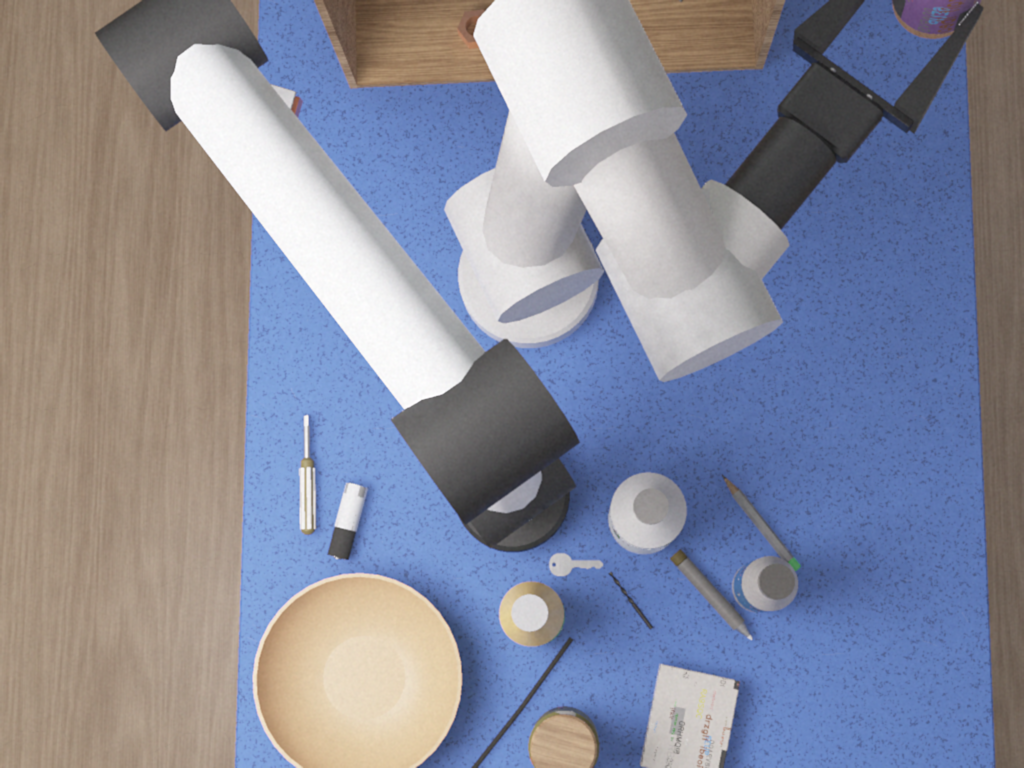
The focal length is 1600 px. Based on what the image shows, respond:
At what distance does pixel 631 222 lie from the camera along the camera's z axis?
42.82 inches

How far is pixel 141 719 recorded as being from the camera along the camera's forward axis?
211.1 centimetres

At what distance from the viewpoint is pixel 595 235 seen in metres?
1.545

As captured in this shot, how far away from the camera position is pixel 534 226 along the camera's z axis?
1225 mm

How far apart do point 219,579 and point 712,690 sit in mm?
895

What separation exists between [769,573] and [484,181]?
16.03 inches

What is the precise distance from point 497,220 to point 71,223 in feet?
3.725

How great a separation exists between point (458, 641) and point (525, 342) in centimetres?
28.6

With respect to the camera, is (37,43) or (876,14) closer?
(876,14)

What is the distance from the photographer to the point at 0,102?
2254 millimetres

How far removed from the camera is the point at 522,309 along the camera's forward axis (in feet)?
4.502

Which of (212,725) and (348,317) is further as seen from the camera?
(212,725)

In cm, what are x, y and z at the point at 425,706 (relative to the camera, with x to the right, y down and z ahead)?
(-8.0, 29.7, 146.8)

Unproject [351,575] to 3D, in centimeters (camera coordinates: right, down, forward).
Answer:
(-14.6, 17.4, 145.0)

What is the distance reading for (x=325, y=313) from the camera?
5.065 ft

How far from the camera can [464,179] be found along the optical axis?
1.559m

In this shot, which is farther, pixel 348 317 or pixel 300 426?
pixel 300 426
